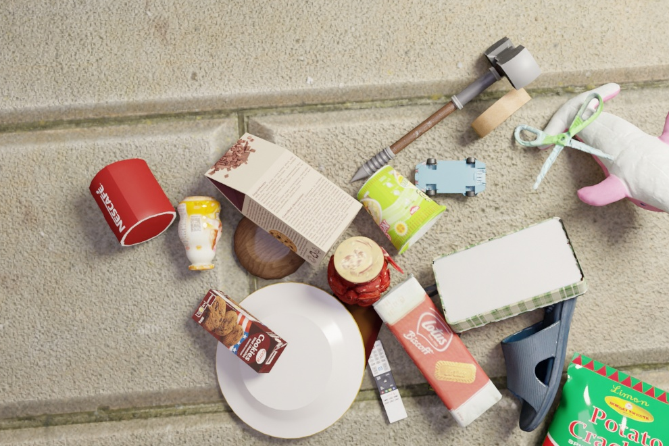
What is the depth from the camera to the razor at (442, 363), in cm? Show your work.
Opposite edges: (443, 330), (442, 380)
Real size across the line of sight ≈ 7.6 cm
Size in the image = √((443 − 442)² + (380 − 330)²) = 50 px
Focal length ≈ 620 px
Distance from the camera = focal length × real size ÷ size in the image = 620 × 7.6 ÷ 50 = 94.2 cm
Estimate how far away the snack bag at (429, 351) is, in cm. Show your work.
Opposite edges: (392, 289), (483, 413)
Real size across the line of sight ≈ 22.7 cm
Size in the image = √((483 − 392)² + (413 − 289)²) = 154 px
Distance from the camera = focal length × real size ÷ size in the image = 620 × 22.7 ÷ 154 = 91.4 cm
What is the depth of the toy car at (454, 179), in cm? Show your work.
Opposite edges: (413, 176), (485, 176)
Real size across the line of sight ≈ 11.1 cm
Size in the image = 485 − 413 = 72 px
Distance from the camera = focal length × real size ÷ size in the image = 620 × 11.1 ÷ 72 = 95.6 cm
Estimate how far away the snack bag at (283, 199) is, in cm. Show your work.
Opposite edges: (224, 153), (339, 236)
Real size across the line of sight ≈ 20.7 cm
Size in the image = √((339 − 224)² + (236 − 153)²) = 142 px
Distance from the camera = focal length × real size ÷ size in the image = 620 × 20.7 ÷ 142 = 90.4 cm
